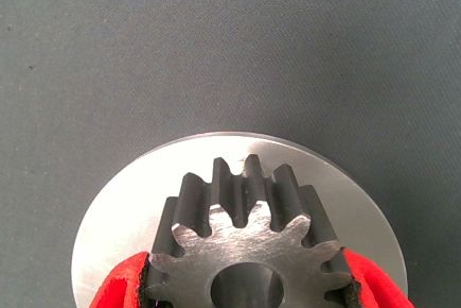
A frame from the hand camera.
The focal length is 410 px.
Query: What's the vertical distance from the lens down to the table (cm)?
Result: approx. 14.7cm
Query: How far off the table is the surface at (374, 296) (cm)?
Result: approx. 7.7cm
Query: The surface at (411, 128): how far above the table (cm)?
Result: approx. 0.0cm
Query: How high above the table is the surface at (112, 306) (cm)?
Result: approx. 8.4cm
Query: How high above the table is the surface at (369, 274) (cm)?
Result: approx. 7.4cm
